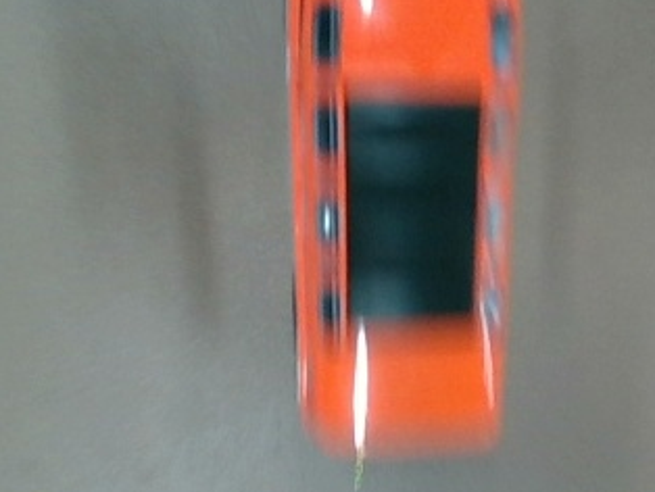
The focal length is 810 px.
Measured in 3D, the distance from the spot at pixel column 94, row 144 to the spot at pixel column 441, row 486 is fourteen centimetres.
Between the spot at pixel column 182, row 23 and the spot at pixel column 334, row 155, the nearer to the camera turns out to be the spot at pixel column 334, row 155.
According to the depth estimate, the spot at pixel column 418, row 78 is sixteen centimetres from the camera.
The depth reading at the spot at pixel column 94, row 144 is twenty-two centimetres.
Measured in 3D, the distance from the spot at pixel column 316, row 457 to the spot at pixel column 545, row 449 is seven centimetres.
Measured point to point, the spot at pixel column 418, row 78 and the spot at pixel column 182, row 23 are eight centimetres apart.
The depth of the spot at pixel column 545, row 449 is twenty-four centimetres.
